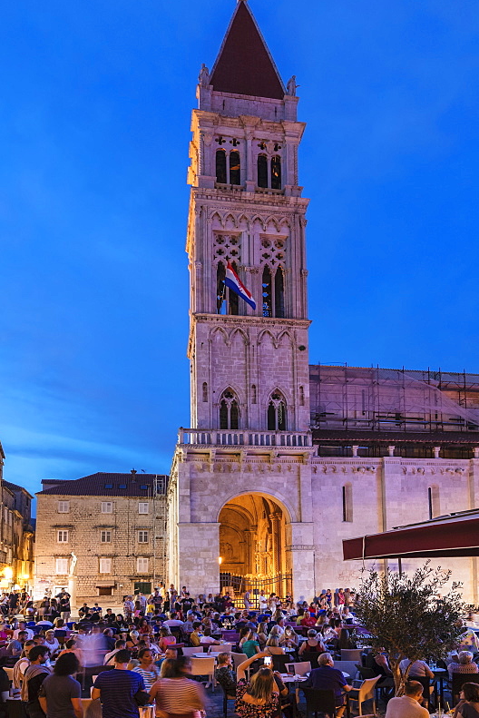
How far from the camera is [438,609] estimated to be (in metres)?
8.74

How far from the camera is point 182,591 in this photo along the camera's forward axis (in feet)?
82.0

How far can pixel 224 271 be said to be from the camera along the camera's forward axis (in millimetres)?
32176

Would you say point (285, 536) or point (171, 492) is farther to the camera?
point (171, 492)

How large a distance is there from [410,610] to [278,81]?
3235cm

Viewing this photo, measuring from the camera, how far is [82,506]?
1783 inches

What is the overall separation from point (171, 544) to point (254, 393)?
10.9 m

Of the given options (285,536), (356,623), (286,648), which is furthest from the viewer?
(285,536)

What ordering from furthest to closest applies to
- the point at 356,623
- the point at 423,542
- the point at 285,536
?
the point at 285,536
the point at 356,623
the point at 423,542

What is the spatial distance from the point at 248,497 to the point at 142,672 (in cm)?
2681

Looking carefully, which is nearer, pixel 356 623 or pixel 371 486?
pixel 356 623

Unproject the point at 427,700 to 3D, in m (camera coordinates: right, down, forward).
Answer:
(2.71, 4.90, 8.86)

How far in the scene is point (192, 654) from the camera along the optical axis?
42.6ft

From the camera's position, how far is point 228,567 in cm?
4013

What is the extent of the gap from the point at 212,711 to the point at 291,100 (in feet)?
102

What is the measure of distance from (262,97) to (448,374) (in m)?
20.3

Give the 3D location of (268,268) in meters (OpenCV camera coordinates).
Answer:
(1.47, -4.64, 32.49)

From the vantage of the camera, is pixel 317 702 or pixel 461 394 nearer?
pixel 317 702

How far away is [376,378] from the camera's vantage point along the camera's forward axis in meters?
36.9

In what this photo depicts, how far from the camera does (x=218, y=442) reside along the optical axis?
1103 inches

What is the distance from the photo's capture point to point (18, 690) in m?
9.02

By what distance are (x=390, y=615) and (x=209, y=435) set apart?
19.8m

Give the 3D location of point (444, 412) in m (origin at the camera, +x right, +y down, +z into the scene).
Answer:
(12.49, 3.28, 38.34)
